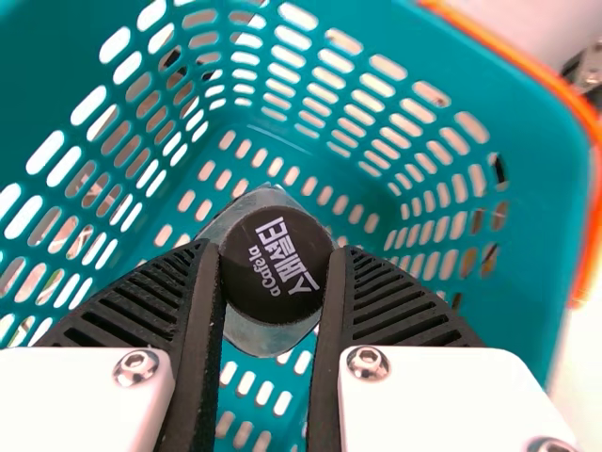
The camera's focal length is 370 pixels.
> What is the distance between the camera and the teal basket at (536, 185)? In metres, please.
That's 0.198 metres.
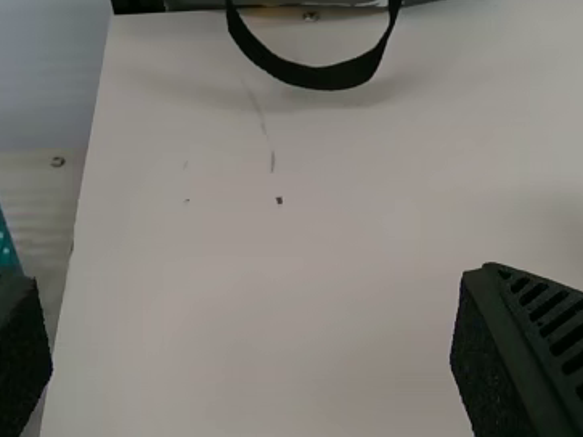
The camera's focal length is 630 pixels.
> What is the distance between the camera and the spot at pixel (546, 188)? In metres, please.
That's 0.407 metres.
